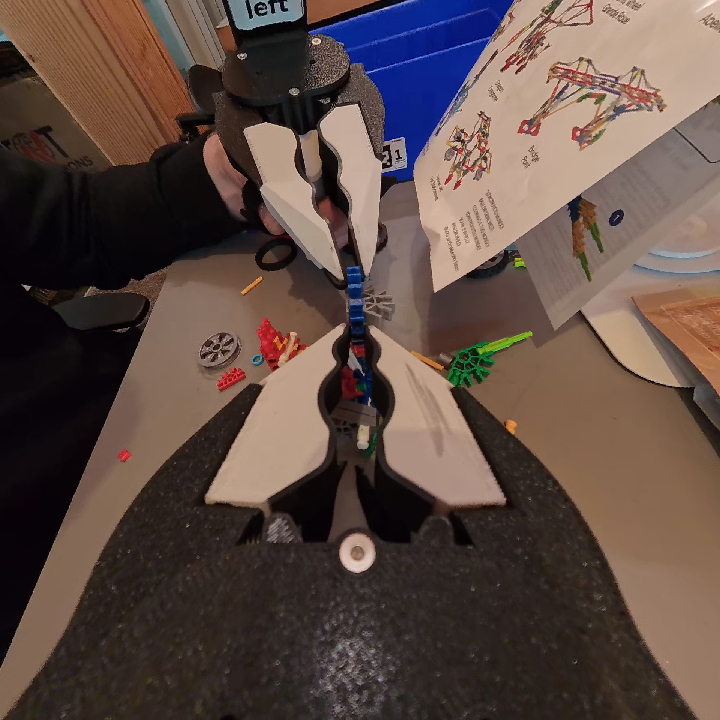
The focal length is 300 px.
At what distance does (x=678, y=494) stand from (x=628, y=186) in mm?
146

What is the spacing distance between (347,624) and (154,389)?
0.272 m

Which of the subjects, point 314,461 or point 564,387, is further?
point 564,387

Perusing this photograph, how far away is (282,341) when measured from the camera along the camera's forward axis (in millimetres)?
207

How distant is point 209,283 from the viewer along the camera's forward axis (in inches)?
12.50

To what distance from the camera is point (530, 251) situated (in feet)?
0.640

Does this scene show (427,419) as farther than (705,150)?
No

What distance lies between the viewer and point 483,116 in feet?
0.490

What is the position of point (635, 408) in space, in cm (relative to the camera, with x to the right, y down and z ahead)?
(15.4, 2.7, 16.9)

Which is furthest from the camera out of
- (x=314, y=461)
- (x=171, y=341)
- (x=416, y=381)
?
(x=171, y=341)

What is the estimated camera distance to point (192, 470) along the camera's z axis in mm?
69

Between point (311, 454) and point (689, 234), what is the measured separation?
0.953 feet

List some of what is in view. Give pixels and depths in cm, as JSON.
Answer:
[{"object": "grey wheel", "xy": [219, 349], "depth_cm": 25.6}, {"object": "black tyre", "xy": [276, 254], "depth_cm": 32.1}, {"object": "green connector", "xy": [470, 362], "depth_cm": 19.5}]

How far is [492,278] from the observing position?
0.241 meters

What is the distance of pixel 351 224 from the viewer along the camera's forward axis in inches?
5.82

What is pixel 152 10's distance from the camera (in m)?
2.944

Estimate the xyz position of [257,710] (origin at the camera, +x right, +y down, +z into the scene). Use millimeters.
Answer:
(-13, 43, 37)

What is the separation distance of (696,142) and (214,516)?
194 millimetres
